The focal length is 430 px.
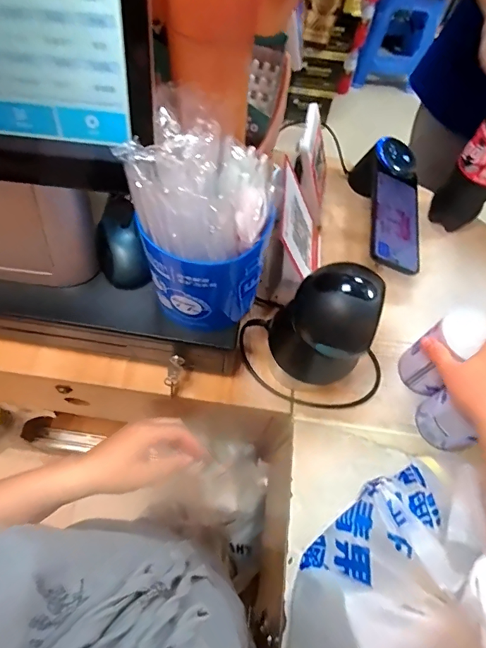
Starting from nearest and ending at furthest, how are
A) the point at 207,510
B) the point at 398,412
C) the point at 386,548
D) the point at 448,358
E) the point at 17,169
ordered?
the point at 17,169, the point at 386,548, the point at 448,358, the point at 398,412, the point at 207,510

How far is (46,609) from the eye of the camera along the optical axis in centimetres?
23.3

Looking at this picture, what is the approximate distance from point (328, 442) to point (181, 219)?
341mm

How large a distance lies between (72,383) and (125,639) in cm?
35.4

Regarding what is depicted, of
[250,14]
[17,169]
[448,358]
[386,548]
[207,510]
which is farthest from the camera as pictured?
[207,510]

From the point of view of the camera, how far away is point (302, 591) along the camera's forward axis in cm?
41.5

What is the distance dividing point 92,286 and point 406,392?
1.340 ft

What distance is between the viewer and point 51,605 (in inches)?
9.32

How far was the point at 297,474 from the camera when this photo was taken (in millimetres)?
506

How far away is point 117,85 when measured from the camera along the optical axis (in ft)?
0.909

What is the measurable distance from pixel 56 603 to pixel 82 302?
1.014 feet

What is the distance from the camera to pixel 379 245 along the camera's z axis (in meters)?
0.564

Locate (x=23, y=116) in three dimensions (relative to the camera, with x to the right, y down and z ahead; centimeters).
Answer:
(-16.1, -15.2, 29.7)

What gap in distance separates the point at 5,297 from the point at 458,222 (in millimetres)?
641

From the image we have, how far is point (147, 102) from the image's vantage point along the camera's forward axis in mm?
283

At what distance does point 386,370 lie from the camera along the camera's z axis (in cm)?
56.5

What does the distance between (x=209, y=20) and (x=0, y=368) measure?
0.460m

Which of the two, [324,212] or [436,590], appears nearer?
[436,590]

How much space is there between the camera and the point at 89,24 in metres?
0.250

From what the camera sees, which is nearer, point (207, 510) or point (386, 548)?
point (386, 548)

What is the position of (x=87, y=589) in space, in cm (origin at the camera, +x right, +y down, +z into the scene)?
(-9.6, 16.2, 26.3)

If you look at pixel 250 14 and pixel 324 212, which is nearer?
pixel 250 14

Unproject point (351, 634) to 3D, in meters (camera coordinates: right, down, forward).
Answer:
(0.084, 0.241, 0.347)
